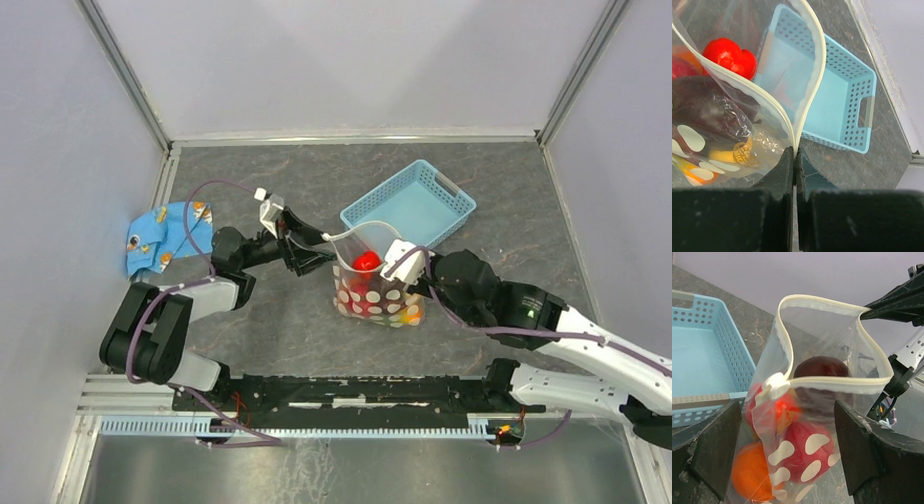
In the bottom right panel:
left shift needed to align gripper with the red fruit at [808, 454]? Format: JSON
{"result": false}
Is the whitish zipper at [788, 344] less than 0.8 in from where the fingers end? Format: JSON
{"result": false}
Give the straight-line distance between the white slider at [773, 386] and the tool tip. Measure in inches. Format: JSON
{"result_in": 0.7}
